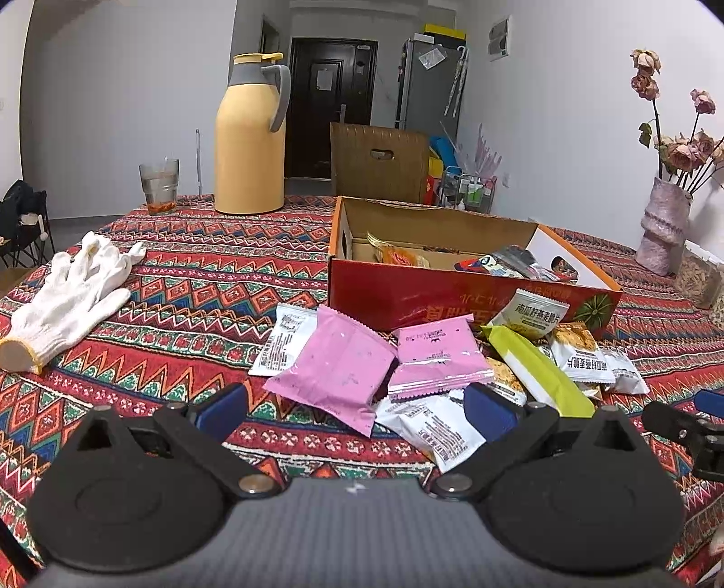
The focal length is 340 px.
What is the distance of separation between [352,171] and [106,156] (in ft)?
8.930

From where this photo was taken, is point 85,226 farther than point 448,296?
Yes

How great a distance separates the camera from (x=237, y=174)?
1.798 feet

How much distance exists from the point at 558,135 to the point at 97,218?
3.815m

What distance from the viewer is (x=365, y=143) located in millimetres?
1141

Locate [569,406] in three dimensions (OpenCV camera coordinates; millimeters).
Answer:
(128, 63, 168)

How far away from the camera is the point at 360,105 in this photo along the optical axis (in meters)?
4.121

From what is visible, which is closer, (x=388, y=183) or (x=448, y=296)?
(x=448, y=296)

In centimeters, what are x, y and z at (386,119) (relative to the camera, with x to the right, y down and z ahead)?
(40.7, -254.1, 422.2)

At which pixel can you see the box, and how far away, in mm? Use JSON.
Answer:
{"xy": [452, 289], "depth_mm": 285}

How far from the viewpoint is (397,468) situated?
0.188m

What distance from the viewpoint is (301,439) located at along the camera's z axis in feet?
0.657

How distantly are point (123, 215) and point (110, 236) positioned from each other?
2.872 m

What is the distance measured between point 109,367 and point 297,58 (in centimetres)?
492.4

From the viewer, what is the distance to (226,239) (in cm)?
47.0

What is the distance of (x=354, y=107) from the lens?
13.592 feet

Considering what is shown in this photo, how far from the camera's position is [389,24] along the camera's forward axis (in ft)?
11.228

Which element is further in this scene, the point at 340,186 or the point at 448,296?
the point at 340,186

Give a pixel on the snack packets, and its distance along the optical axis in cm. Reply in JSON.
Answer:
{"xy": [435, 367], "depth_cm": 23.2}
